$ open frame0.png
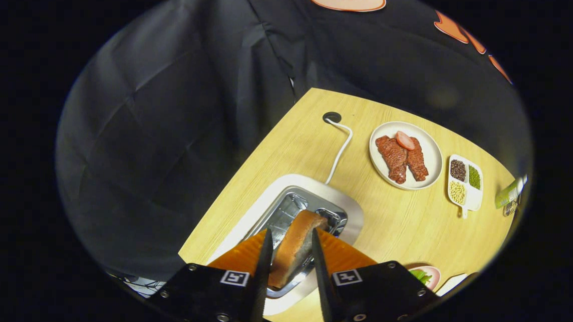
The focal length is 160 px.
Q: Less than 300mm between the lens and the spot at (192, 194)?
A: No
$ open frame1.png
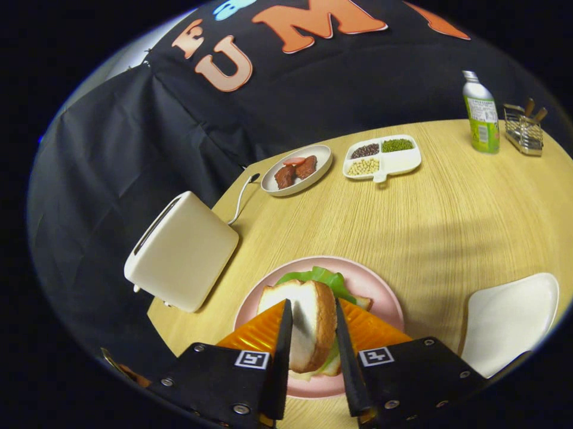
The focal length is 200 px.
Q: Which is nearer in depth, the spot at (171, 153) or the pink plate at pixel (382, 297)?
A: pink plate at pixel (382, 297)
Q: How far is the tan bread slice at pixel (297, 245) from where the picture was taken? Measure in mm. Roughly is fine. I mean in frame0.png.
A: 107
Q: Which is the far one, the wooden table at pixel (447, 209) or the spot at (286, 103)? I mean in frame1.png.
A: spot at (286, 103)
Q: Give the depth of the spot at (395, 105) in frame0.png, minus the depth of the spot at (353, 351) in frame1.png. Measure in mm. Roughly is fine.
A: 469
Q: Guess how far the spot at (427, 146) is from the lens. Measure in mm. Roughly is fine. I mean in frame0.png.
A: 312
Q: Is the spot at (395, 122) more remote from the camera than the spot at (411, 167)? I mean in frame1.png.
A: Yes
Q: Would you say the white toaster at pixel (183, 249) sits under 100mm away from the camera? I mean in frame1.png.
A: No
